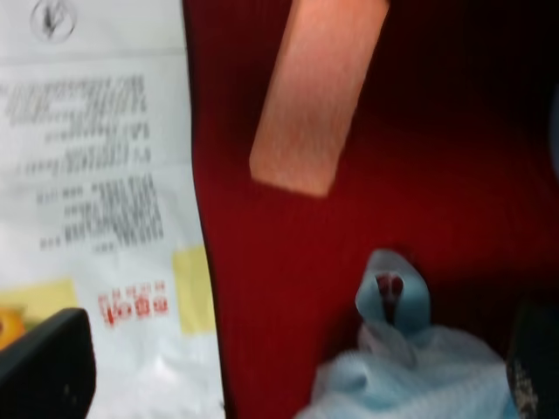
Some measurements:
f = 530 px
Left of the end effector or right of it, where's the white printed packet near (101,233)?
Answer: left
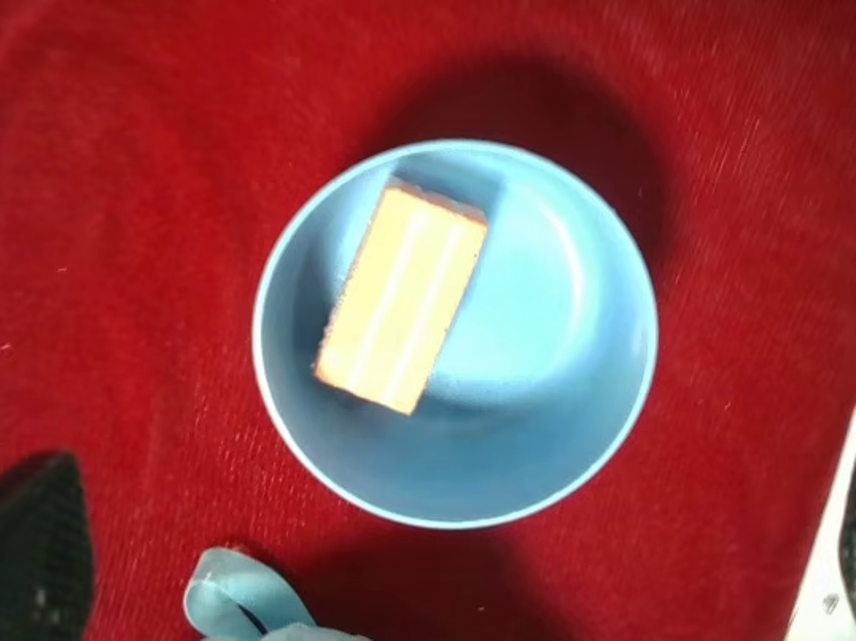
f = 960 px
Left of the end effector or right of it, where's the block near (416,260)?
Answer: left
